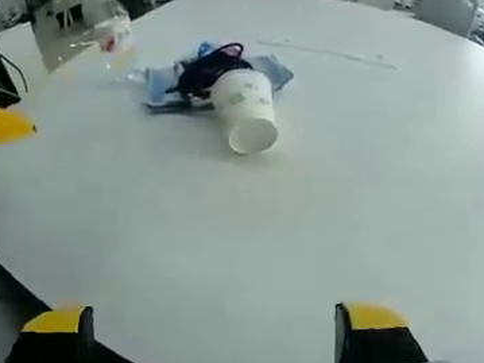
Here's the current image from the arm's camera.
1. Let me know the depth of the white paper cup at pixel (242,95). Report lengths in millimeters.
Somewhere near 284 mm.
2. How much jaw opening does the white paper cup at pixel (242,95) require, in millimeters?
My estimate is 55 mm.
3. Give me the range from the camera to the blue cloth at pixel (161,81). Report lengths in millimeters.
About 407 mm.
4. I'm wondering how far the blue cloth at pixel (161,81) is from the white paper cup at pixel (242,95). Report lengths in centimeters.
The distance is about 17.6 cm.
